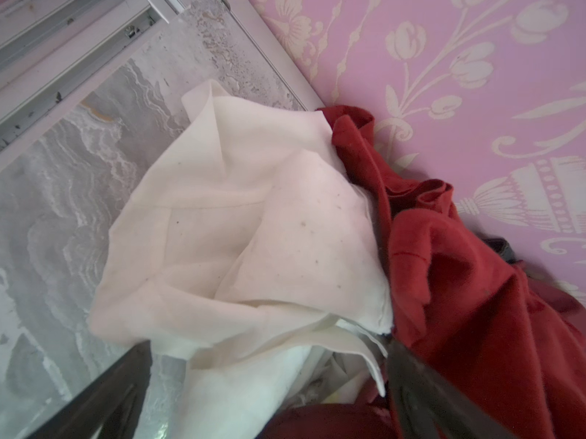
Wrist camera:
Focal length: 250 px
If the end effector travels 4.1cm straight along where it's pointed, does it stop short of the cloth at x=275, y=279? No
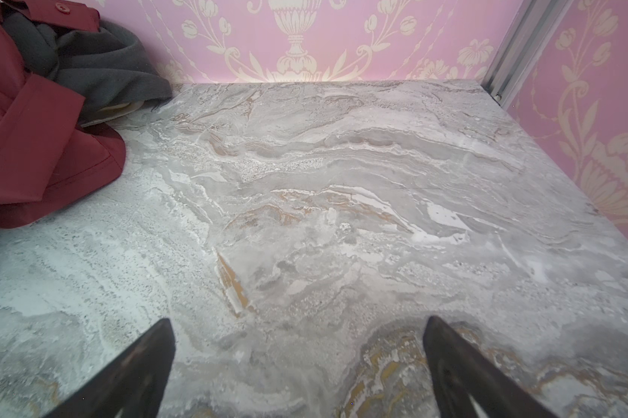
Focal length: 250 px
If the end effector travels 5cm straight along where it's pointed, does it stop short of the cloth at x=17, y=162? Yes
